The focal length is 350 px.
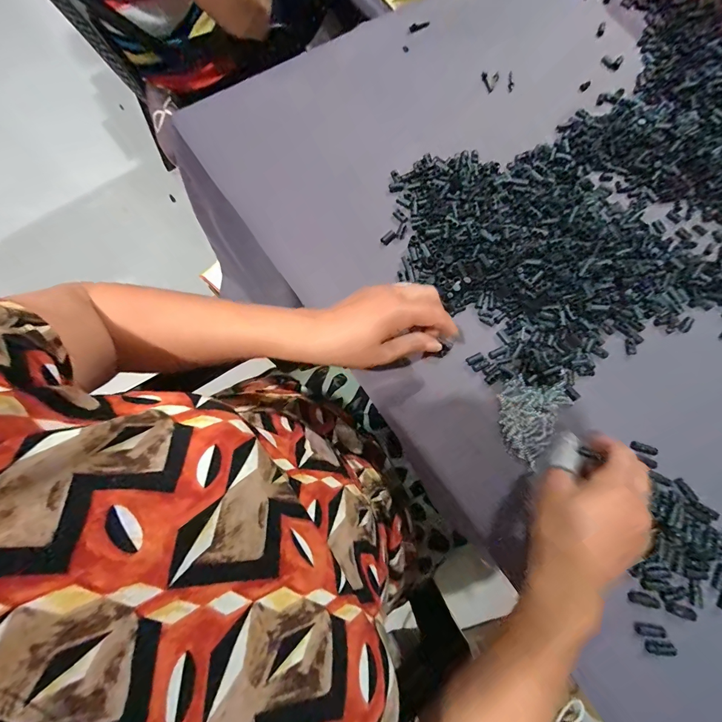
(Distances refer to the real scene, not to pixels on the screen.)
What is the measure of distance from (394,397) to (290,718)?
256mm

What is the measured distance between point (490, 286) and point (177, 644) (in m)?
0.40

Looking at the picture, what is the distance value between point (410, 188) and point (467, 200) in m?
0.07

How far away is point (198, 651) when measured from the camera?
0.17 m

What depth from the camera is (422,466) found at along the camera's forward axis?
383 millimetres

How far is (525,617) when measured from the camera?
270 millimetres

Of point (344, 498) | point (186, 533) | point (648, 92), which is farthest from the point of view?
point (648, 92)

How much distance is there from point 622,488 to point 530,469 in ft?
0.32

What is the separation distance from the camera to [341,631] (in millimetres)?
213

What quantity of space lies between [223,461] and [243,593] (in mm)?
77

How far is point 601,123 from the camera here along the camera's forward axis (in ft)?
1.55

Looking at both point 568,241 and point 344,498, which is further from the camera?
point 568,241

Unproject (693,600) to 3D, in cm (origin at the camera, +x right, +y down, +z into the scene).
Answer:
(32.8, 23.6, 34.4)

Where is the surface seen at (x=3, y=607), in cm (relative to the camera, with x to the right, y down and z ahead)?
(-13.7, 9.4, 13.3)

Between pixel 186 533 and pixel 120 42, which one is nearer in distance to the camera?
pixel 186 533

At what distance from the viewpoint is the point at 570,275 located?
15.33 inches

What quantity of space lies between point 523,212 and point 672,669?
0.59 meters

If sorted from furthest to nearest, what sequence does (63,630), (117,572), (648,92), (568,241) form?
1. (648,92)
2. (568,241)
3. (117,572)
4. (63,630)

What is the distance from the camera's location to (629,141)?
1.532 ft

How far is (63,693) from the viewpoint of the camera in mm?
129

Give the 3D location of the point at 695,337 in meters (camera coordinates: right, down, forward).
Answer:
(0.425, -0.030, 0.443)

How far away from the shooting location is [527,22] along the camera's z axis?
0.54 meters

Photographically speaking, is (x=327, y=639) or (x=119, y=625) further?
(x=327, y=639)
